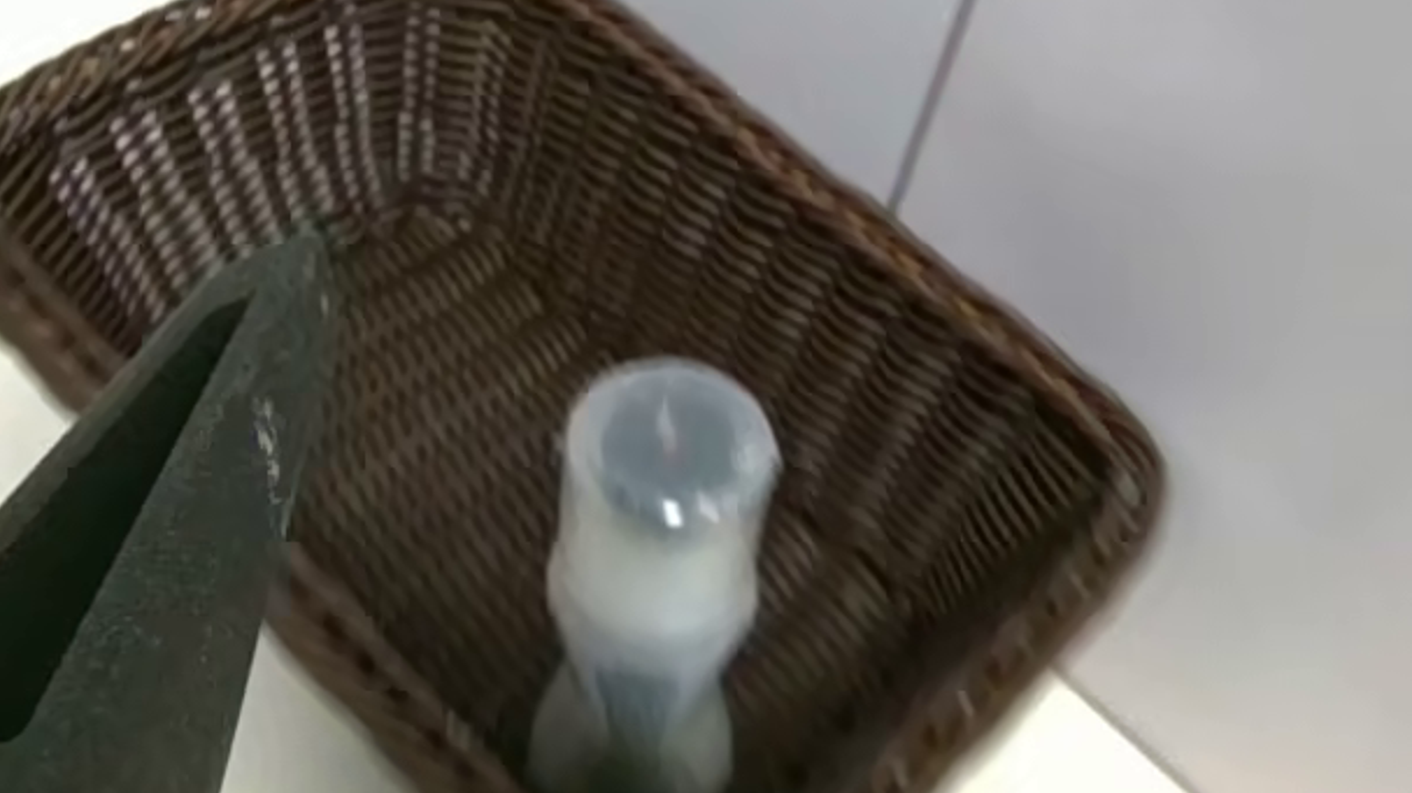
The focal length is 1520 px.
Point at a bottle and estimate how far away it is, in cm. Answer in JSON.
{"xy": [671, 445], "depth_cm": 28.4}
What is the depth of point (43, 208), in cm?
40.5
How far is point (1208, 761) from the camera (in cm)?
43.9
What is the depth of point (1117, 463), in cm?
38.3
